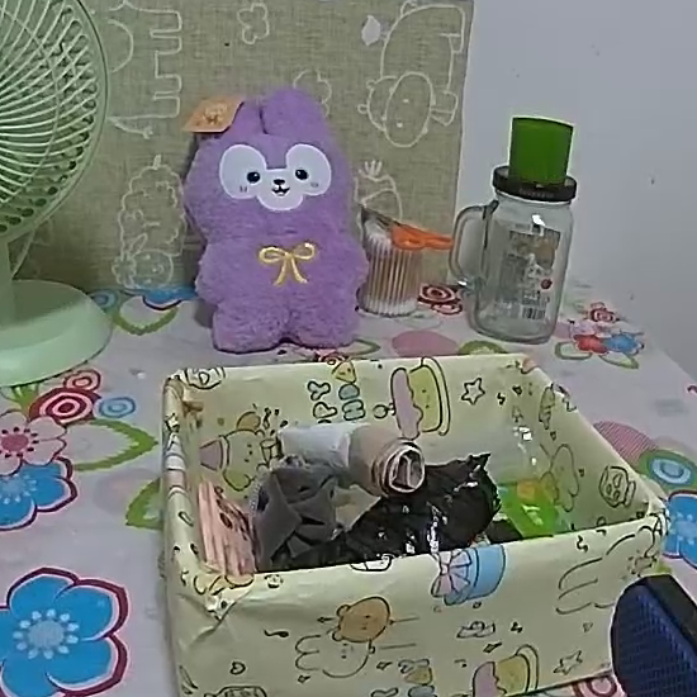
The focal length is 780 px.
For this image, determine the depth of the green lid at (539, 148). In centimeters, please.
The depth is 59.3 cm.
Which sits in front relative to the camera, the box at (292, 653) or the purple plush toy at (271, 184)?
The box, it seems.
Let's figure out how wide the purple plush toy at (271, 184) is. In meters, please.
0.124 m wide.
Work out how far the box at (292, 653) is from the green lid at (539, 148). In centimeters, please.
They're about 47.2 cm apart.
